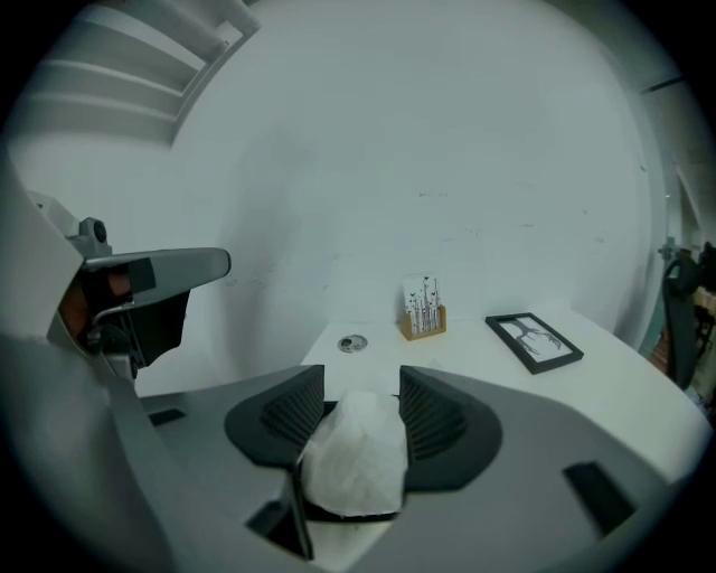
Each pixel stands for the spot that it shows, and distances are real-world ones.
The straight-line distance between the spot at (298, 313) and the spot at (482, 255) is 19.6 inches.
Of the spot at (483, 322) and the spot at (219, 291), the one farther from the camera is the spot at (219, 291).
The range from the camera to the spot at (482, 255) is 13.1 inches.
From where the picture was taken, the spot at (223, 303) is about 19.9 inches away.
distance from the spot at (223, 303) to the spot at (482, 160) is roughly 33.9 inches
Checking the spot at (298, 313) against the spot at (482, 160), the farther from the camera turns out to be the spot at (298, 313).
From the lens, the spot at (492, 331) is about 12.9 inches away.
